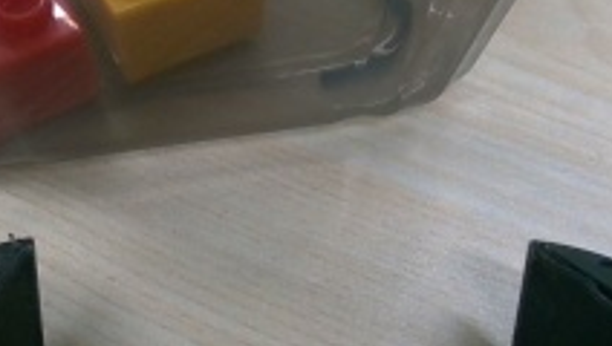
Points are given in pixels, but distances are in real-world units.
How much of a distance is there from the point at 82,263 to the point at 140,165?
23mm

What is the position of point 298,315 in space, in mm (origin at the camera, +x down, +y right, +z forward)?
(24, -1, 106)

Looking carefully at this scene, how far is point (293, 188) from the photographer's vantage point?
0.396ft

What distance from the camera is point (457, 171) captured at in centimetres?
12.7

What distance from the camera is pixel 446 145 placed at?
0.428 feet

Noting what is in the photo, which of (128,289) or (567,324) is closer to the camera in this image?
(567,324)

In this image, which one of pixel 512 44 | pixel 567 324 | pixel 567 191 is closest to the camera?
pixel 567 324

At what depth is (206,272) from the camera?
4.27 inches

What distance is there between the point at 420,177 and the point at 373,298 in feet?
0.09

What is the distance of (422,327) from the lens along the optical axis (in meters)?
0.11

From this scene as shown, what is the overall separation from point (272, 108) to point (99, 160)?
3.6 cm

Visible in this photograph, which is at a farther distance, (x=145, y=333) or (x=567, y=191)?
(x=567, y=191)

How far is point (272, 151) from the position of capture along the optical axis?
0.12 metres

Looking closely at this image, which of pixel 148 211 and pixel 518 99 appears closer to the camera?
pixel 148 211

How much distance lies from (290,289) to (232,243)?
0.044 ft

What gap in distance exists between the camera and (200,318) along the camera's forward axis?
104 mm

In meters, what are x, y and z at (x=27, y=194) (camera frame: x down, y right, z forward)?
(0.004, -0.053, 0.113)

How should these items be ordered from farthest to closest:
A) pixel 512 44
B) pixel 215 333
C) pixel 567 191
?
pixel 512 44 → pixel 567 191 → pixel 215 333

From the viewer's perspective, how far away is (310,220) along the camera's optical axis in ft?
0.38

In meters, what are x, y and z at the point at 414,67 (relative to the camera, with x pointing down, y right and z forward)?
(-0.021, 0.021, 0.134)

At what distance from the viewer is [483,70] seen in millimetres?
143

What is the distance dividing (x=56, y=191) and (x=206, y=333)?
0.04 meters
